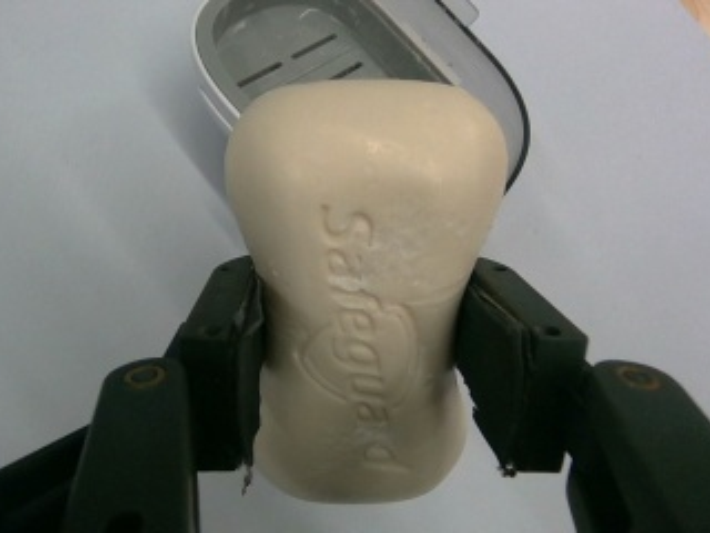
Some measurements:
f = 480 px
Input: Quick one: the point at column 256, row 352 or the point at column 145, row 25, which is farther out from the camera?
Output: point at column 145, row 25
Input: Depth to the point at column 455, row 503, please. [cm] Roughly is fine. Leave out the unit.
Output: 20
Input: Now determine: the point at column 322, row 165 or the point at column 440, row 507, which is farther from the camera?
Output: point at column 440, row 507
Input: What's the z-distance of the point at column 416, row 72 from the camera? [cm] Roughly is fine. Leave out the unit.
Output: 20
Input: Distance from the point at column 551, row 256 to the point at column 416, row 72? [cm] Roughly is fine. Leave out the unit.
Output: 10
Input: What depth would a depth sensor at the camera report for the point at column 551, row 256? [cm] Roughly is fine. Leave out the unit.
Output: 23
